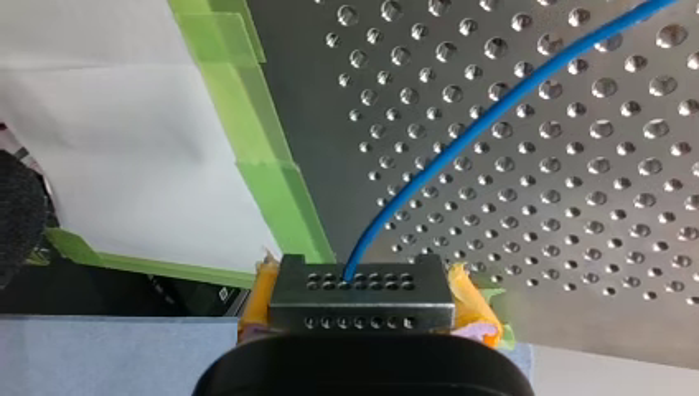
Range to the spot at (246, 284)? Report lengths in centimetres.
43.9
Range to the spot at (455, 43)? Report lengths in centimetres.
20.5
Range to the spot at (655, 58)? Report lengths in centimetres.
18.3
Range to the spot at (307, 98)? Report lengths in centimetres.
25.3
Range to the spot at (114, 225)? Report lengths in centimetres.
44.1
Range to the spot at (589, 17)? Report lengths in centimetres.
18.1
